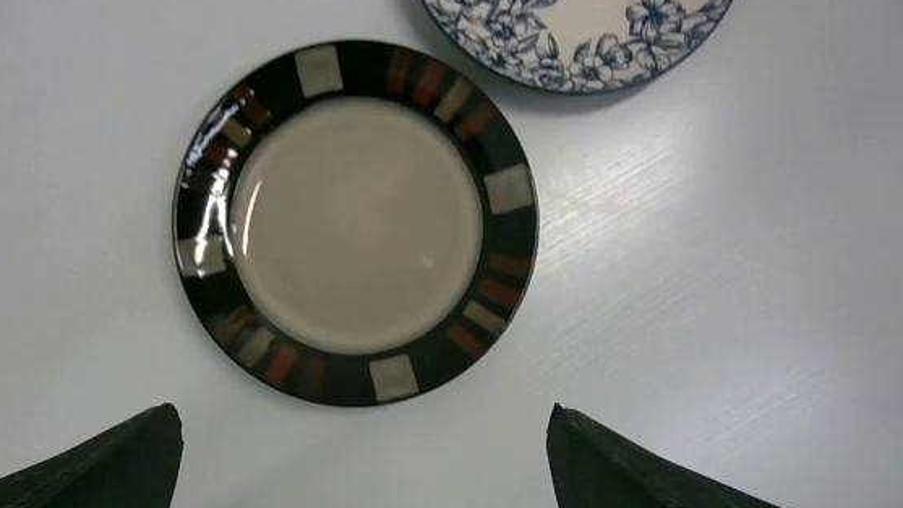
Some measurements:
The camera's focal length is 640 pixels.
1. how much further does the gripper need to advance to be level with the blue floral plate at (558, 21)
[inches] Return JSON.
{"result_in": 13.2}
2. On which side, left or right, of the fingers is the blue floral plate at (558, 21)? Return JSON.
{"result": "right"}
